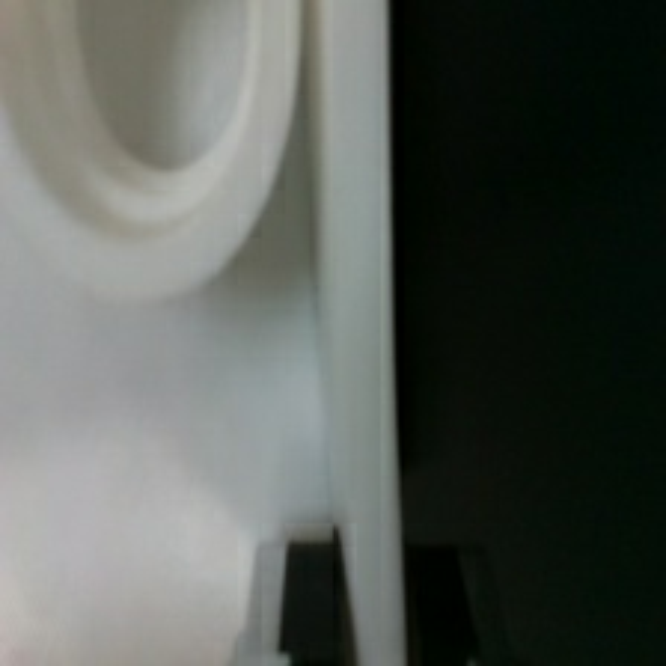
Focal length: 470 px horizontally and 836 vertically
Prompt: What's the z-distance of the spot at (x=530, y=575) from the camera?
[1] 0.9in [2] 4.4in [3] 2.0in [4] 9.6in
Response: 2

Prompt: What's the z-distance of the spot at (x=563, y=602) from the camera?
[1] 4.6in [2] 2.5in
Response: 1

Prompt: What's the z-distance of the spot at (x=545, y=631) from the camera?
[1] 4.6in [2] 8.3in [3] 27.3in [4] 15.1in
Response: 1

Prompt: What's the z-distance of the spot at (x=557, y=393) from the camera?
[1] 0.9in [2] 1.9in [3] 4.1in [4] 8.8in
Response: 3

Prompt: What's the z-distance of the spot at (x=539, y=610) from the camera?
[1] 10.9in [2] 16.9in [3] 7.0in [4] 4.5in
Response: 4

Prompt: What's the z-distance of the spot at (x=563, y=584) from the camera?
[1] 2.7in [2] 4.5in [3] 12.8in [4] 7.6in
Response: 2

